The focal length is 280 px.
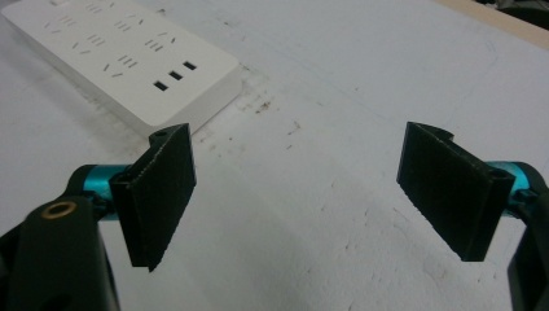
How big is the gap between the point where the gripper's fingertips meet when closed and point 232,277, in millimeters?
86

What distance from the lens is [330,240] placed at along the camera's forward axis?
17.4 centimetres

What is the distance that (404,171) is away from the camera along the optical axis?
0.11 meters

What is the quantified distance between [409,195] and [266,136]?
128 mm

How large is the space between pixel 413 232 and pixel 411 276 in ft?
0.09

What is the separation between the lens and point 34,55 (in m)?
0.26

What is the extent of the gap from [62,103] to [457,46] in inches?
14.64

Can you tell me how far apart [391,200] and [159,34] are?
224mm

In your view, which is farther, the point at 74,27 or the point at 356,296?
the point at 74,27

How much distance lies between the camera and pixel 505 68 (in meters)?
0.27

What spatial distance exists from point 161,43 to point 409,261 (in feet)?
0.79

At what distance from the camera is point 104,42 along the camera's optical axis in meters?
0.23

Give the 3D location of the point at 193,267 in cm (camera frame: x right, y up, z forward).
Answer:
(-4.7, -6.5, 16.3)

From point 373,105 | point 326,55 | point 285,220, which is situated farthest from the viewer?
point 326,55

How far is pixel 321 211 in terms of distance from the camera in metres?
0.18

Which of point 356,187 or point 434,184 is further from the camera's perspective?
point 356,187

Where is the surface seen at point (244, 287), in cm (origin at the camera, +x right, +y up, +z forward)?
(-1.7, -7.4, 15.8)

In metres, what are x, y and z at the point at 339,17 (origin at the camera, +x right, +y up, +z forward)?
(0.072, 0.151, 0.308)

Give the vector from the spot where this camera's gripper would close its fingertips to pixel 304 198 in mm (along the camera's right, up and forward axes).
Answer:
(12, -23, 76)

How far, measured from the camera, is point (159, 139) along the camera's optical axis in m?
0.10

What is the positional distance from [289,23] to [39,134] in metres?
0.25

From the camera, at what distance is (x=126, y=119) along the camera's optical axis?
0.21 m

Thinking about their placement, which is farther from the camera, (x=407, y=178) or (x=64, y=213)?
(x=407, y=178)

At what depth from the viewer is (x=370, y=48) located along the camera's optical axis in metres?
0.28

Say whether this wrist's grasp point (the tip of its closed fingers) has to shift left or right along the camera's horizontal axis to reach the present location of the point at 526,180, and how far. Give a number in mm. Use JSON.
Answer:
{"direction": "right", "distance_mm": 62}

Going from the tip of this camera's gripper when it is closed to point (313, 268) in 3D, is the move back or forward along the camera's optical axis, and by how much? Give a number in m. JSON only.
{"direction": "forward", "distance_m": 0.052}

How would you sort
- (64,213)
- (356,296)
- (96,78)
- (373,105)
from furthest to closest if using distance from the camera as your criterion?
(373,105)
(96,78)
(356,296)
(64,213)
